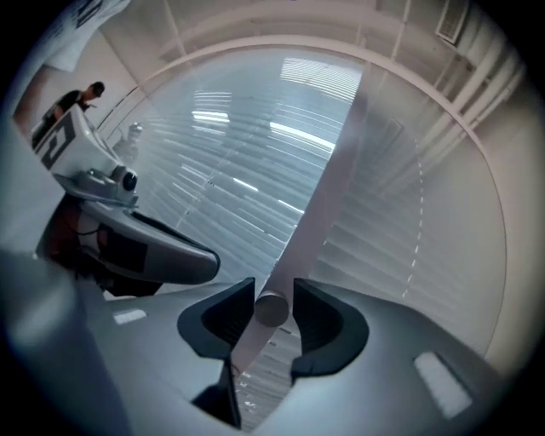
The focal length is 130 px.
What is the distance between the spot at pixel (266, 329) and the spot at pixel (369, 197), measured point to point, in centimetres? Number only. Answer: 22.2
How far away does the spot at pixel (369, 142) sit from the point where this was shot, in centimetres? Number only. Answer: 20.1
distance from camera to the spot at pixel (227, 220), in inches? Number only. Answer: 7.0
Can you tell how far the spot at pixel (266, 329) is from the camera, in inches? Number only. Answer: 4.1
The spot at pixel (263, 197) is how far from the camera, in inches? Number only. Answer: 7.2
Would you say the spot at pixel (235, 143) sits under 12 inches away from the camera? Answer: Yes
